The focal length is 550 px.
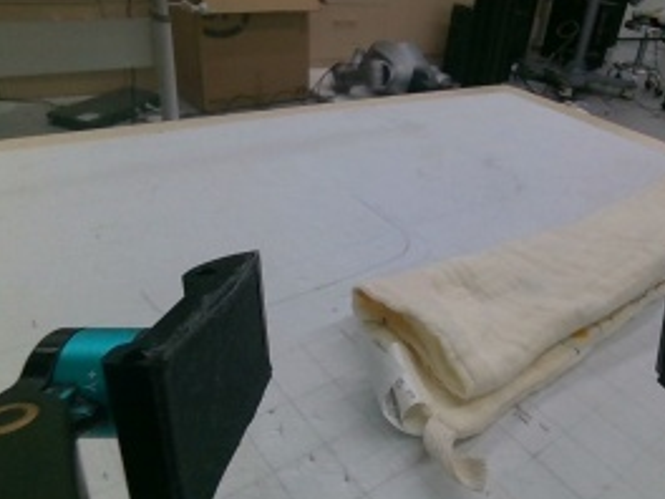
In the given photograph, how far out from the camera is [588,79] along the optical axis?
3.35 metres

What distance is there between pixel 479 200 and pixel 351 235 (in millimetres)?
108

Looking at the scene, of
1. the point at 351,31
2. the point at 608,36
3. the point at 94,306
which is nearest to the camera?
the point at 94,306

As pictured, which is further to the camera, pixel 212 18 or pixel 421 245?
pixel 212 18

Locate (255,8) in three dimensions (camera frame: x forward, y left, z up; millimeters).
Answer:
(2324, 304, 987)

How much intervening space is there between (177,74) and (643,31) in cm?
333.1

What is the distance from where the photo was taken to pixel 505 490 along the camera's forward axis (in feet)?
0.58

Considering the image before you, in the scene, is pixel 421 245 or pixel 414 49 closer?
pixel 421 245

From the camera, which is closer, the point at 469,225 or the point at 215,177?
the point at 469,225

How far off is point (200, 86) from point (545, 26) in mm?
2682

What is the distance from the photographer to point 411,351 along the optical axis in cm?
21.7

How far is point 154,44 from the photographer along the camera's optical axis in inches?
74.35

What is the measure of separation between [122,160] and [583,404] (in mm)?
324

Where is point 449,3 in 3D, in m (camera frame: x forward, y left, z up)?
(3.301, -0.722, 1.506)

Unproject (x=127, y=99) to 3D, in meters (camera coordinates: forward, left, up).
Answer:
(2.388, 0.826, 0.613)

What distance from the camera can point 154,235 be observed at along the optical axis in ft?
1.01

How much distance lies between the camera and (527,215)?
355 mm

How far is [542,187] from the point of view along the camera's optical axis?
15.53 inches

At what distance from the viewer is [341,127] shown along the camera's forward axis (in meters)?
0.48

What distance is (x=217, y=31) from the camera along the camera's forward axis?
2309mm

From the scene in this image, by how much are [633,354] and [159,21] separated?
190.7cm

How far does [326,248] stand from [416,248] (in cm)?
5.2

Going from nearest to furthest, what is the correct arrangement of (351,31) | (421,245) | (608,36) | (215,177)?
(421,245) < (215,177) < (351,31) < (608,36)
